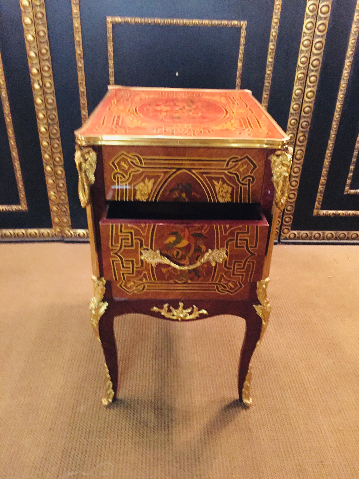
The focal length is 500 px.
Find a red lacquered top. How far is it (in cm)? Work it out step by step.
Pixel: (181, 119)
Edges: (89, 117), (280, 127)
Size in the image = √((280 − 89)² + (127 − 117)²) = 191 px
True size ≈ 43.3 cm
Depth = focal length × true size / size in the image = 500 × 43.3 / 191 = 113.4 cm
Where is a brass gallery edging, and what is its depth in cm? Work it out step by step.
Pixel: (179, 142)
Edges: (76, 139), (286, 143)
Size in the image = √((286 − 76)² + (143 − 139)²) = 210 px
True size ≈ 42.3 cm
Depth = focal length × true size / size in the image = 500 × 42.3 / 210 = 100.7 cm
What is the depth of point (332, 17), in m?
1.646
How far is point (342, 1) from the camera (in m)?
1.625
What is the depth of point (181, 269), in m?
1.095
